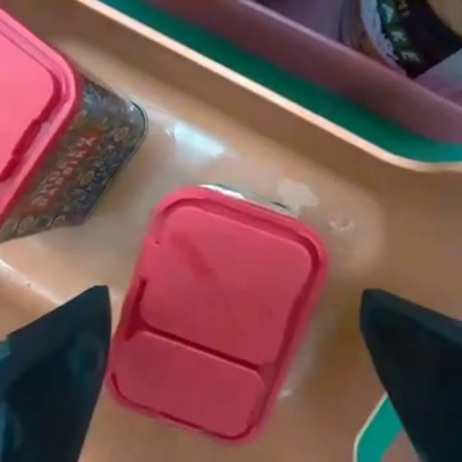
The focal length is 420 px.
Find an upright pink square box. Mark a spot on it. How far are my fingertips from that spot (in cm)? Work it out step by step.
Where the fingertips would meet: at (236, 303), depth ≈ 10.9 cm
Upright pink square box: at (221, 315), depth ≈ 10.7 cm
Ahead = object depth - fingertip depth = 10.7 - 10.9 = -0.2 cm
Right of the fingertips ≈ -0.4 cm
Down from the fingertips ≈ 0.3 cm
Total distance = sqrt(ahead^2 + right^2 + down^2) = sqrt((-0.2)^2 + (-0.4)^2 + 0.3^2) = 0.5 cm
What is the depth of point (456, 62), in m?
0.104
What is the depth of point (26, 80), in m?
0.109
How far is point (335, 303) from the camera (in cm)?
18.8
